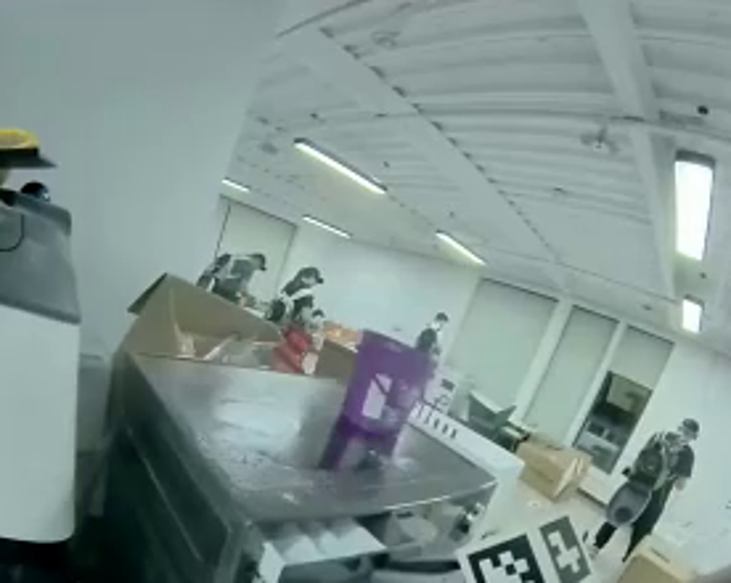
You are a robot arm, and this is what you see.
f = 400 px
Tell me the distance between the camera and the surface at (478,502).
Depth: 0.64 m.
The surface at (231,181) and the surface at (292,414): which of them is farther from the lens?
The surface at (231,181) lies farther out.
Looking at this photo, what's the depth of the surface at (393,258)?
The surface at (393,258) sits about 5.81 m away.
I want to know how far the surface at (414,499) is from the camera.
I'd estimate 0.49 m.
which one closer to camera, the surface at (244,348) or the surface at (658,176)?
The surface at (244,348), I think.
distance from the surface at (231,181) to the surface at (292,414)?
The distance is about 5.60 m.
